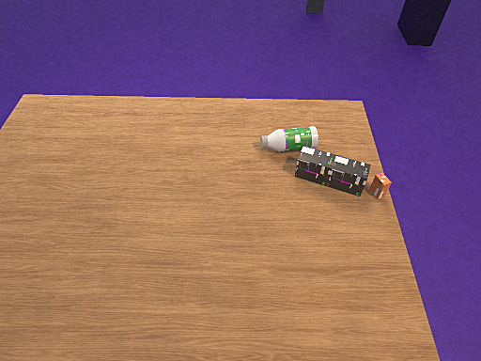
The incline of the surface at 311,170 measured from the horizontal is 90°.
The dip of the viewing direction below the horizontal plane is 50°.
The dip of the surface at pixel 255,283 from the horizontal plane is 0°.
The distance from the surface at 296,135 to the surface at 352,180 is 0.17 m.
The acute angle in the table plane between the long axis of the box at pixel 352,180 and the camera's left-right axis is 23°.
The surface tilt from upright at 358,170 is 89°.
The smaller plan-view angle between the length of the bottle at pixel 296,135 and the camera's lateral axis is 7°.
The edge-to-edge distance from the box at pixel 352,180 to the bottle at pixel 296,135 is 0.03 m.
